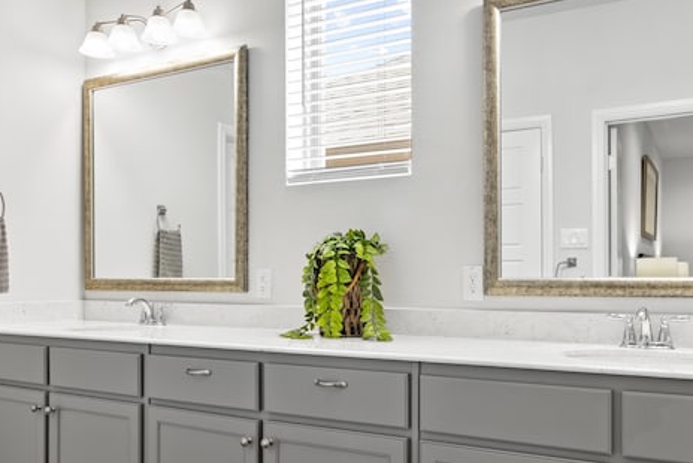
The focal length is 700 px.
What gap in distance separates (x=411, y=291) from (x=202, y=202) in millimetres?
1073

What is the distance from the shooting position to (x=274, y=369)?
2.16 metres

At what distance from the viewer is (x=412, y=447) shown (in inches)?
74.8

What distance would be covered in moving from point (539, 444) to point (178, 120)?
2181 millimetres

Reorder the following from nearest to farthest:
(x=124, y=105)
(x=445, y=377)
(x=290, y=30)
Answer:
(x=445, y=377), (x=290, y=30), (x=124, y=105)

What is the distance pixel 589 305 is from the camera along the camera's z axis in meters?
2.18

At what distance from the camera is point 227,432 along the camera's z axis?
225 centimetres

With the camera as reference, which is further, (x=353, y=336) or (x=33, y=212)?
(x=33, y=212)

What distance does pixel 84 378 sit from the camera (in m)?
2.64

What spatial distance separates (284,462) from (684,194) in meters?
1.45

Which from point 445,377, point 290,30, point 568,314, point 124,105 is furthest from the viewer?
point 124,105

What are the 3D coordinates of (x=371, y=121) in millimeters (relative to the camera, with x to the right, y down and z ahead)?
(95, -416, 2656)

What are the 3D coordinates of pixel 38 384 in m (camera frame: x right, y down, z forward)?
(-1.18, 0.59, 2.78)

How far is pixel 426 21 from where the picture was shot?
2.52 m

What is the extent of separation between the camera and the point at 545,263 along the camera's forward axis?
7.39 ft

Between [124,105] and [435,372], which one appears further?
[124,105]

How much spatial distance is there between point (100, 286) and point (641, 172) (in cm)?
249

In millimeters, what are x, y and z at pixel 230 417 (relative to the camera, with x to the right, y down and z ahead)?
(-362, 585, 2246)

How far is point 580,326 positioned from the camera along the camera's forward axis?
7.13ft

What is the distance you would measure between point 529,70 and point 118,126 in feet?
6.61

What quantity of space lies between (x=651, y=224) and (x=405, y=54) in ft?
3.53

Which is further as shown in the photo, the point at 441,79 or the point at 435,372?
the point at 441,79

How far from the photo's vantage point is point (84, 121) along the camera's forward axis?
350 centimetres
